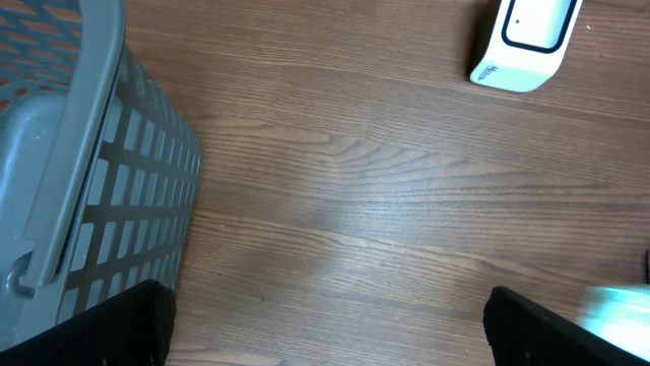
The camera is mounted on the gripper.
(1) Please report the distance between the fingertips and the grey basket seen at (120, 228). A rough figure will do. Reply in plain English.
Solution: The Euclidean distance from the gripper fingertips to the grey basket is 18 cm.
